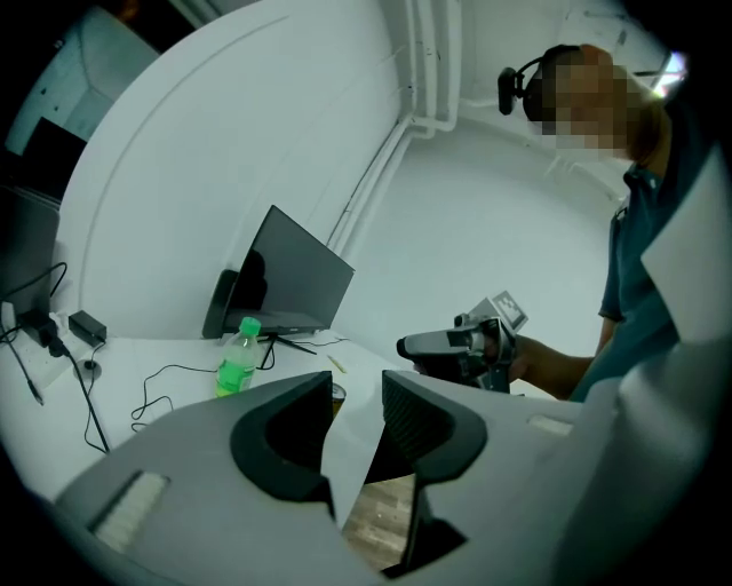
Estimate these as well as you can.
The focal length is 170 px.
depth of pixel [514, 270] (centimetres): 106.4
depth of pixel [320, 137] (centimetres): 63.4
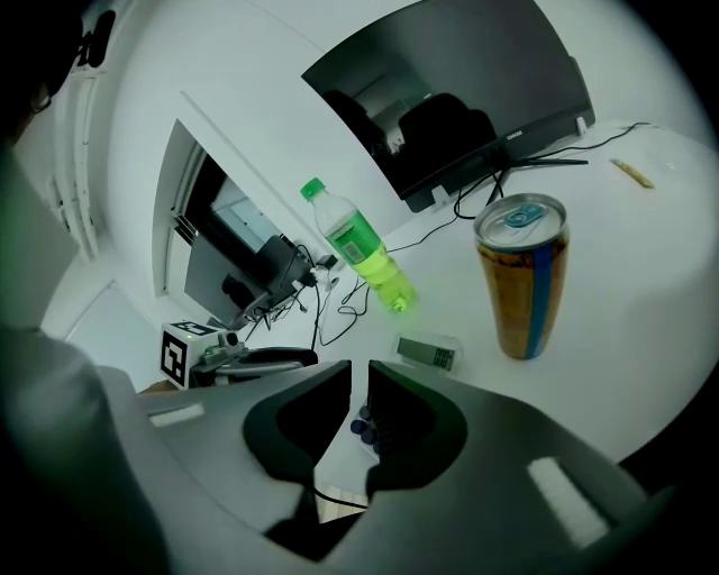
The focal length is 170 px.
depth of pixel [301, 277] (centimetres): 66.1
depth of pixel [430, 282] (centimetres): 28.9
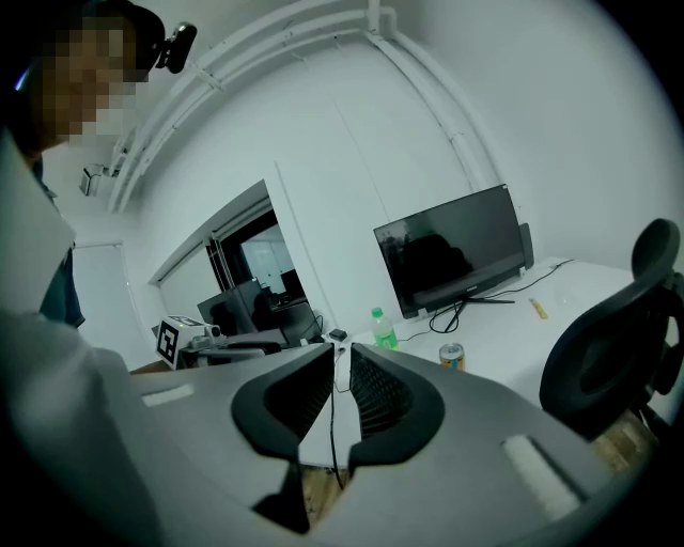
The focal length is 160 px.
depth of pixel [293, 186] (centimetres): 84.7
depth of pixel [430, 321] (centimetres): 64.9
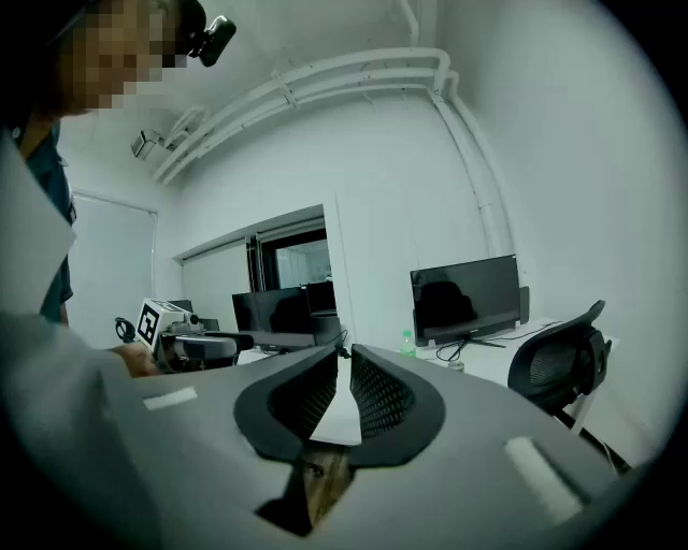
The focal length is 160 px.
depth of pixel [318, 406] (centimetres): 8.4
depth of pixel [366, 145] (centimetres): 108.2
